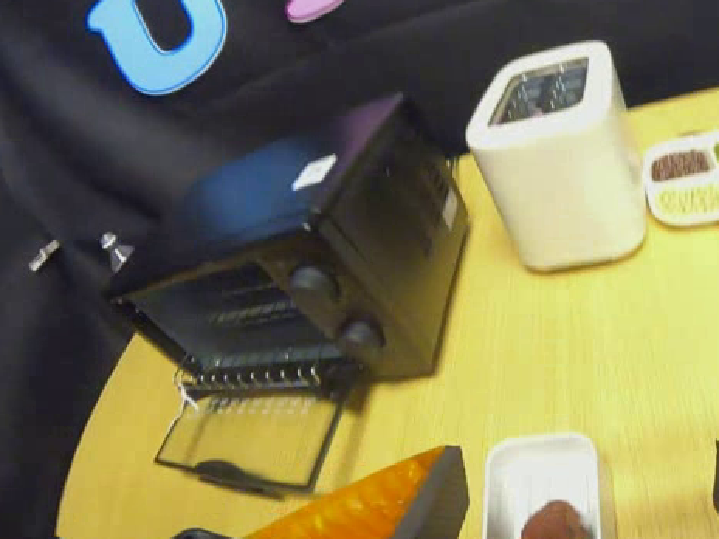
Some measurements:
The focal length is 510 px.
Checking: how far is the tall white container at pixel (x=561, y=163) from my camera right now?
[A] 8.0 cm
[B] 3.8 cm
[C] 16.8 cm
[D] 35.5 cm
[D] 35.5 cm
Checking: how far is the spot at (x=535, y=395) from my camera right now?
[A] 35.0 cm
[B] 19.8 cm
[A] 35.0 cm
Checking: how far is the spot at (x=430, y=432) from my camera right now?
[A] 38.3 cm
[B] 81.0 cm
[A] 38.3 cm
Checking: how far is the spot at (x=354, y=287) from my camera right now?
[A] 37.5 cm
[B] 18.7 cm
[A] 37.5 cm
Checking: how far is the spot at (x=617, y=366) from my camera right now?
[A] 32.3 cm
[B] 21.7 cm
[A] 32.3 cm
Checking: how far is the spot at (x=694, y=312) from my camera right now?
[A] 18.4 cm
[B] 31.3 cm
[B] 31.3 cm
